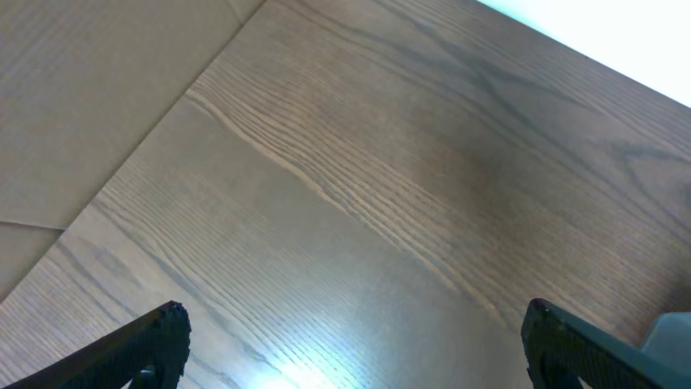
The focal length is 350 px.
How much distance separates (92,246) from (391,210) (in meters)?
0.393

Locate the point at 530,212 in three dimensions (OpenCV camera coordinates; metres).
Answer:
(0.218, 0.020, 0.417)

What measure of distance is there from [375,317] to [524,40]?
0.413 m

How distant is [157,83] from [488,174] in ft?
1.453

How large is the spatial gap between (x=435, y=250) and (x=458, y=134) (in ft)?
0.495

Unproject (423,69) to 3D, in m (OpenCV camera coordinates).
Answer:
(0.102, -0.170, 0.474)

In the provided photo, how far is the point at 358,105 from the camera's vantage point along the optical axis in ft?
1.542

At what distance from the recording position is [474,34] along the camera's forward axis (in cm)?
48.1

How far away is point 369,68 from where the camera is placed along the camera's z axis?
0.482 metres

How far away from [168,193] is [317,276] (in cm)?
22.9

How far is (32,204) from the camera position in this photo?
41.4 centimetres

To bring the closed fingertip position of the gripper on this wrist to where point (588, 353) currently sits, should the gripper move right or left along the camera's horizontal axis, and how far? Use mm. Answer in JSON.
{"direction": "right", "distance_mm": 48}

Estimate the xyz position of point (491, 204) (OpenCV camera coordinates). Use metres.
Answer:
(0.173, 0.011, 0.423)

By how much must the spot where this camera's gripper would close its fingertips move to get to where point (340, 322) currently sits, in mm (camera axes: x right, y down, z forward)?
(-8, 114, 311)

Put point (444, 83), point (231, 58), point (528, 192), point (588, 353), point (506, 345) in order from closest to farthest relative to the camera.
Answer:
point (588, 353) → point (506, 345) → point (528, 192) → point (444, 83) → point (231, 58)

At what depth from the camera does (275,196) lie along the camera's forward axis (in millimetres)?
450

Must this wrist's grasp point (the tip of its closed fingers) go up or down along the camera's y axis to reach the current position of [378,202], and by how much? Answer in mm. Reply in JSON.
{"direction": "up", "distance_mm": 25}

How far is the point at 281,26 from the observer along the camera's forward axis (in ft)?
1.679

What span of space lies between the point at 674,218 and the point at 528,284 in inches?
7.35

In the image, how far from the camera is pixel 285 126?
0.472m

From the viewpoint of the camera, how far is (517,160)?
1.422 ft

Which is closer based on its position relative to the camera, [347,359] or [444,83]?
[347,359]

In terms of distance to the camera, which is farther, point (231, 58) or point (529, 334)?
point (231, 58)

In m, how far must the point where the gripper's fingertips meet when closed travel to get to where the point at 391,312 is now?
0.329

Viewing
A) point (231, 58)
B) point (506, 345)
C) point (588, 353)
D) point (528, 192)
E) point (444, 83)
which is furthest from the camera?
point (231, 58)

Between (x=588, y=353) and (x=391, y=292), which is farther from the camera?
(x=391, y=292)

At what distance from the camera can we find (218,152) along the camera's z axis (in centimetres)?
47.2
